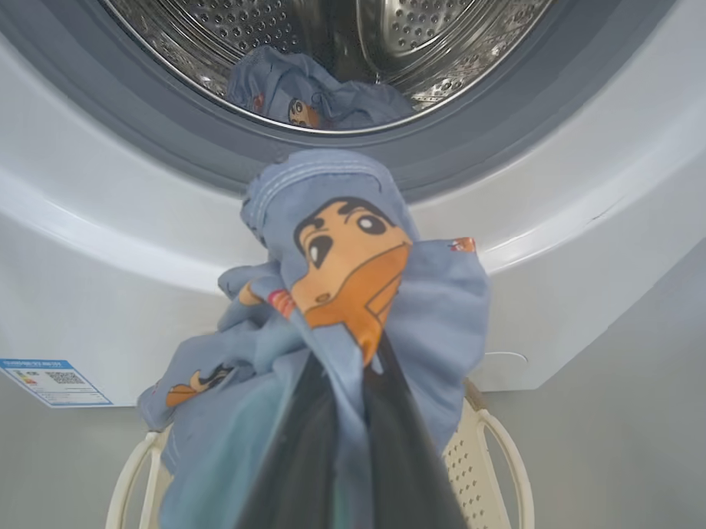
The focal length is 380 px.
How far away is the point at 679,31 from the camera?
0.165 m

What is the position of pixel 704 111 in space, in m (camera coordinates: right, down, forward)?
(0.191, -0.083, 0.190)

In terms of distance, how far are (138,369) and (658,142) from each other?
0.424 m

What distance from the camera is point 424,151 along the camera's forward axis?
0.222 meters

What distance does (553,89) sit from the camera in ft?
0.605

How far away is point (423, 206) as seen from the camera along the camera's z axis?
0.241 metres

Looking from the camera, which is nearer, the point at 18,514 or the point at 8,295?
the point at 8,295

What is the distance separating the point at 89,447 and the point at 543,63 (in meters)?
0.533

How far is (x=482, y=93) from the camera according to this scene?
0.747 ft

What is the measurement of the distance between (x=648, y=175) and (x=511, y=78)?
0.101m

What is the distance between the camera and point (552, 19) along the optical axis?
0.627ft

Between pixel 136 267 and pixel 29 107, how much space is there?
0.335 ft

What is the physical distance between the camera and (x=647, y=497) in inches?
15.69

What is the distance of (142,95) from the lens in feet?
0.601

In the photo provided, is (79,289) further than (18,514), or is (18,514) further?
(18,514)

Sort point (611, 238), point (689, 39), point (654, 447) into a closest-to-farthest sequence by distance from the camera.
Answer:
point (689, 39), point (611, 238), point (654, 447)

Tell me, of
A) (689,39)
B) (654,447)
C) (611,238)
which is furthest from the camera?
(654,447)

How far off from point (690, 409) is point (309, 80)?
2.042ft

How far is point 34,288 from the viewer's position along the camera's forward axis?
248 millimetres

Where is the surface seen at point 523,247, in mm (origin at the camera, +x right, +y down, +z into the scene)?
(118, -12, 258)

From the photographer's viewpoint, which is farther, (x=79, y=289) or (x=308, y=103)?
(x=308, y=103)

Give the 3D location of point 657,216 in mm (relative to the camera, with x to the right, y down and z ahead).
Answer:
(195, -31, 232)
